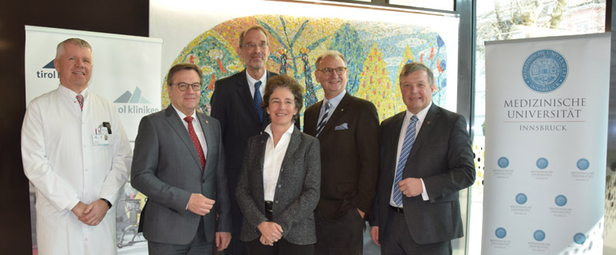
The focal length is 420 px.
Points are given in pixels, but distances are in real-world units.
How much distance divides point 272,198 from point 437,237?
1.13m

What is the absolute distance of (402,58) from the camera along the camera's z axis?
15.8 ft

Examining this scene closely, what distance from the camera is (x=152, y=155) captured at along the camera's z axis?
2.43m

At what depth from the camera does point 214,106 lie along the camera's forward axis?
3.30 m

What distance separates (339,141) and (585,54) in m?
1.93

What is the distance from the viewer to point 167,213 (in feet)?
8.05

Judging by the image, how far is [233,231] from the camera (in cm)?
313

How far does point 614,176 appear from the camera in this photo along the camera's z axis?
3.65 m

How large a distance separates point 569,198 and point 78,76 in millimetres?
3621

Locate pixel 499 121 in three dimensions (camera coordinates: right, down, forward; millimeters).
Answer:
(1548, -48, 3359)

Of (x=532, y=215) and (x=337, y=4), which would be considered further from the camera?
(x=337, y=4)

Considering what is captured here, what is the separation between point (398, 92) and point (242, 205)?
2.82m

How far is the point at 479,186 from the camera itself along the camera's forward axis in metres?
4.98

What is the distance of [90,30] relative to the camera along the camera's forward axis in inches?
155

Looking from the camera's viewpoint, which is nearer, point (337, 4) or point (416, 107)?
point (416, 107)

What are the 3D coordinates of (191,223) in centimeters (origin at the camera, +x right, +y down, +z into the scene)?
(-70, 58, 250)

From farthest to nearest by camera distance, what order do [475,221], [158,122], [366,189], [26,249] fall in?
[475,221], [26,249], [366,189], [158,122]

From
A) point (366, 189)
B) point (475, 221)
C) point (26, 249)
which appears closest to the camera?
point (366, 189)

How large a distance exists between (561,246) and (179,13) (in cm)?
384

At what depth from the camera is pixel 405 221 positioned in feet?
9.11

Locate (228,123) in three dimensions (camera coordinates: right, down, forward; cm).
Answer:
(-62, -3, 324)

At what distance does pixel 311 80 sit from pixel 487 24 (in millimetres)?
2216

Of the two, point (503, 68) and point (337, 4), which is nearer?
point (503, 68)
